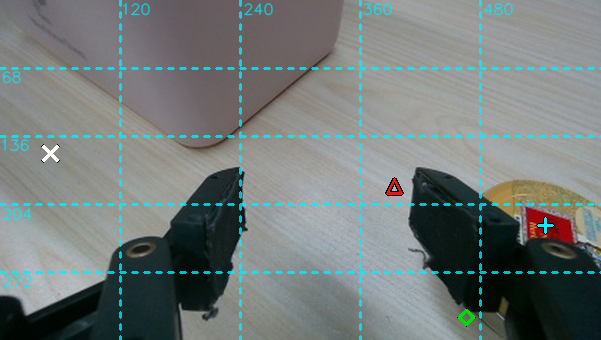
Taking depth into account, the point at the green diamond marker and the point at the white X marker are 22 cm apart.
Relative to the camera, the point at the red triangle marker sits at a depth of 17 cm.
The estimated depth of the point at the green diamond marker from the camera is 13 cm.
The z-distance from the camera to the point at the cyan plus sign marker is 13 cm.
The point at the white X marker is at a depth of 17 cm.
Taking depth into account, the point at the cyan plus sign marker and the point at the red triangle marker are 7 cm apart.
